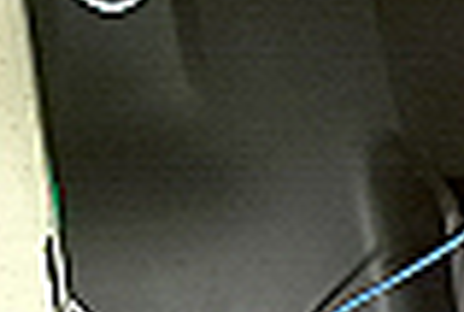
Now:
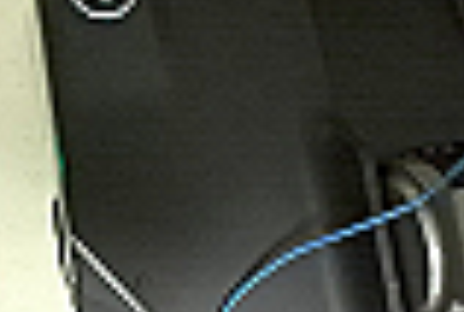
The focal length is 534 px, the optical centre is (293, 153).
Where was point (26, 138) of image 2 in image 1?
[12, 126]
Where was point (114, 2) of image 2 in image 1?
out of view
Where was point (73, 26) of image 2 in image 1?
[69, 17]
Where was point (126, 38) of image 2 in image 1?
[138, 34]
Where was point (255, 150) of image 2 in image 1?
[302, 182]
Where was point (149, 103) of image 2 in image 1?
[169, 119]
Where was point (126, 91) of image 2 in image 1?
[139, 104]
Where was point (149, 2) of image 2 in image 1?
out of view
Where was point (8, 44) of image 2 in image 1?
out of view
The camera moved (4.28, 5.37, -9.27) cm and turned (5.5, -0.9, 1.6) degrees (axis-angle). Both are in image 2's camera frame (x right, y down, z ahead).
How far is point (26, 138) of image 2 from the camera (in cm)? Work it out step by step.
Match in image 1: (12, 126)
Lens distortion: small
Without the rotation = (12, 126) rotated by (-5.5, 0.9, -1.6) degrees = (23, 185)
Shift in y = 185 - 138 = 47 px
Pixels from centre = 185 - 153 = 32 px
Depth = (focal length * move down - pixels from centre * move ahead) / shift = (534 * 5.37 - 32 * (-9.27)) / 47 = (2867.58 - (-296.64)) / 47 = 3164.22 / 47 = 67.3 cm
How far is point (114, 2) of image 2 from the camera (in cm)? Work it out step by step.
Match in image 1: out of view, so can't triangulate
Estimated depth ~ 42.8 cm
